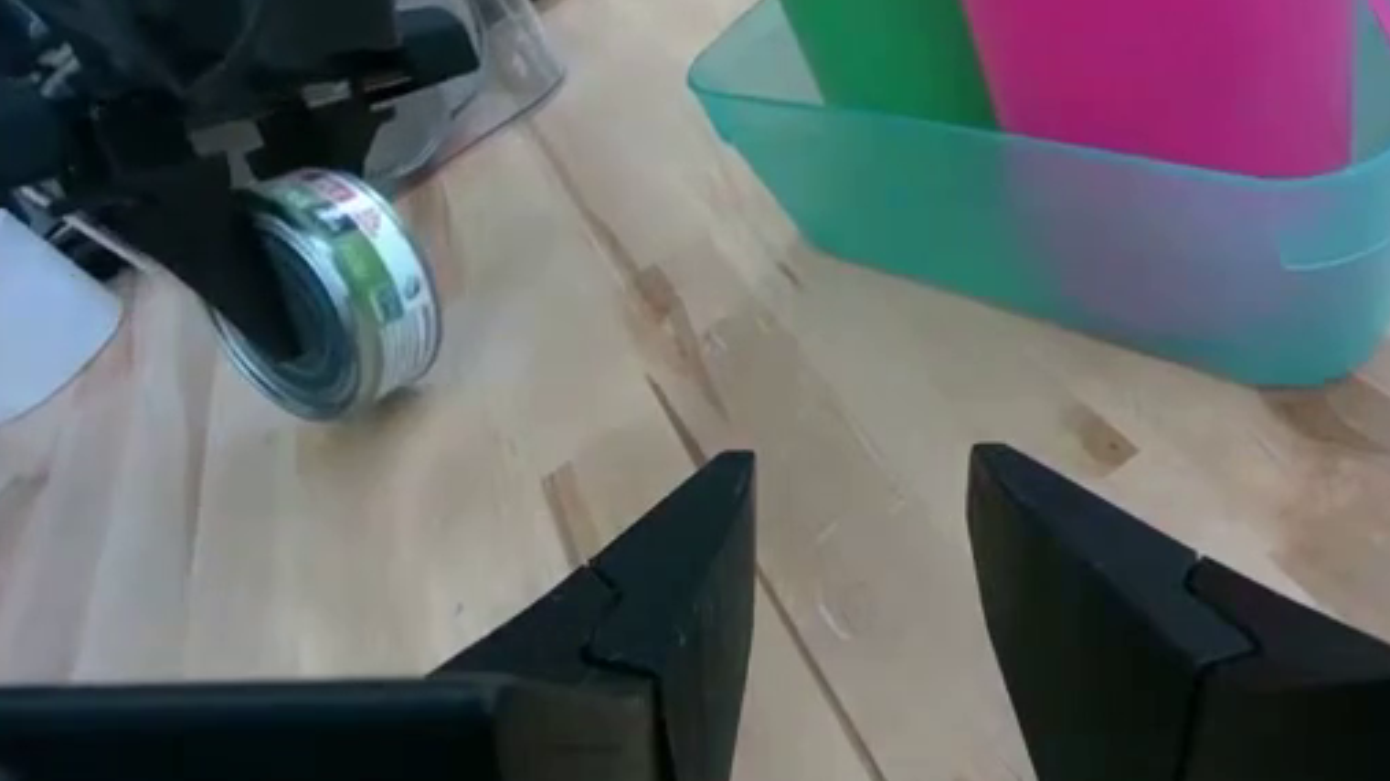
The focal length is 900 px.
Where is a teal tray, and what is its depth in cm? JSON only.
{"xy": [1246, 272], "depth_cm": 16.9}
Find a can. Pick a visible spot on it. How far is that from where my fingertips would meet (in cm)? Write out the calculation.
Where the fingertips would meet: pixel (876, 500), depth ≈ 10.9 cm
Can: pixel (338, 242), depth ≈ 28.1 cm
Forward = object depth - fingertip depth = 28.1 - 10.9 = 17.2 cm
Right of the fingertips ≈ -15.3 cm
Down from the fingertips ≈ -5.2 cm
Total distance = √(forward² + right² + down²) = √(17.2² + (-15.3)² + (-5.2)²) = 23.6 cm
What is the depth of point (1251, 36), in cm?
15.6
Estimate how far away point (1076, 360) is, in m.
0.222
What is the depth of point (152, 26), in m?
0.240
